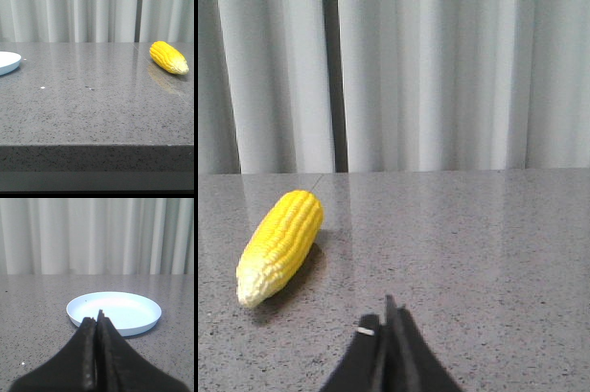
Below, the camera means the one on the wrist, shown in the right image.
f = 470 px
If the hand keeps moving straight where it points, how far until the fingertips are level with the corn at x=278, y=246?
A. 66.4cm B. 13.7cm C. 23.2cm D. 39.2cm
C
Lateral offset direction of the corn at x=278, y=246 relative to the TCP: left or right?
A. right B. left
B
